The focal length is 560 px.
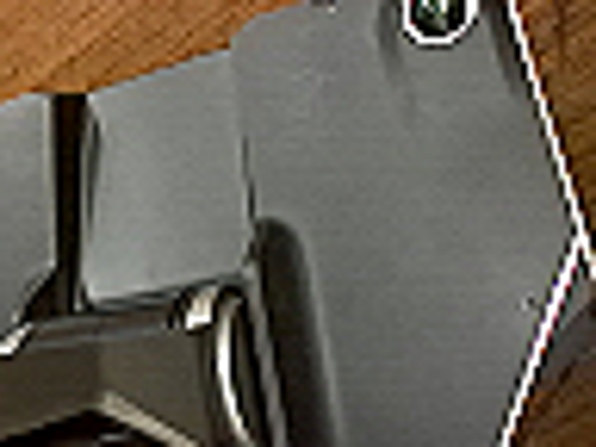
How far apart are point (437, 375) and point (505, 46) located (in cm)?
24.7

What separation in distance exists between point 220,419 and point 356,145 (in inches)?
8.96

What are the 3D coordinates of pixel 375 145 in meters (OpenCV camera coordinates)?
(0.060, -0.060, 0.437)

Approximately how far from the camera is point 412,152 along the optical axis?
42.9cm

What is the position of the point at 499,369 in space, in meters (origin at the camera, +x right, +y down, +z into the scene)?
(0.140, 0.102, 0.388)

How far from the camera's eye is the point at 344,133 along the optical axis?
44.4cm

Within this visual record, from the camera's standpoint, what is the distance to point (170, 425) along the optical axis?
0.299 meters

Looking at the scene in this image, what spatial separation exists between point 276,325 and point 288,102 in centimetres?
18.1

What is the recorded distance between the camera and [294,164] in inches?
17.68

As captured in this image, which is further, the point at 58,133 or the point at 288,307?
the point at 58,133

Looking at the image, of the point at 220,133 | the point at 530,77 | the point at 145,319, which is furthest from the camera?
the point at 220,133

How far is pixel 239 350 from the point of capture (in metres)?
0.348

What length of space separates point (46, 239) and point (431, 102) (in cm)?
35.4

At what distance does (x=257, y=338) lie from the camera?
1.212 feet

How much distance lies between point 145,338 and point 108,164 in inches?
11.12

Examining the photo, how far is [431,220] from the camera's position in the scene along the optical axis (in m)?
0.420

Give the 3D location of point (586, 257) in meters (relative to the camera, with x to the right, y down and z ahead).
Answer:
(0.195, 0.023, 0.381)

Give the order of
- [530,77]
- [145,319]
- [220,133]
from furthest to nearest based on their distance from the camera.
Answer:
[220,133] → [530,77] → [145,319]

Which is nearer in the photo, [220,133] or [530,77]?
[530,77]

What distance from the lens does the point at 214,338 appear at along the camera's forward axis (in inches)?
13.37

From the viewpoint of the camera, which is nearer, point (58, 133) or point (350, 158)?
point (350, 158)

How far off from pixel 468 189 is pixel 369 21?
159mm

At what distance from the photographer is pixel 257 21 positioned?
486 millimetres
